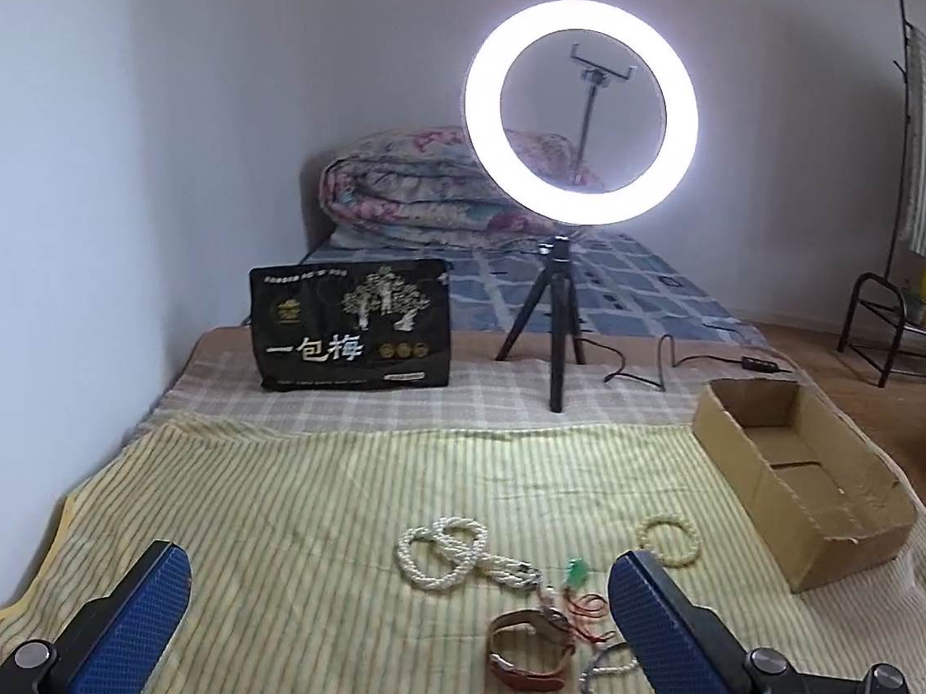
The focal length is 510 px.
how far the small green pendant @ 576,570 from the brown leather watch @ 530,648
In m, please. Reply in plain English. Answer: Measured point to point, the small green pendant @ 576,570 and the brown leather watch @ 530,648 are 0.080 m apart.
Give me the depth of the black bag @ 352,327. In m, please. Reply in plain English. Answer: The depth of the black bag @ 352,327 is 0.590 m.
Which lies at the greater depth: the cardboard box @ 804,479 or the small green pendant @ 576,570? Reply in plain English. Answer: Between the small green pendant @ 576,570 and the cardboard box @ 804,479, the one that lies farther from the camera is the cardboard box.
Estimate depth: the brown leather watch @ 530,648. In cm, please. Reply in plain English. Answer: The distance between the lens and the brown leather watch @ 530,648 is 30.5 cm.
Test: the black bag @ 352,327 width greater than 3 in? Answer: Yes.
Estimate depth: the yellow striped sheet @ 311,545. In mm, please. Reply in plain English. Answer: Relative to the camera, the yellow striped sheet @ 311,545 sits at a depth of 389 mm.
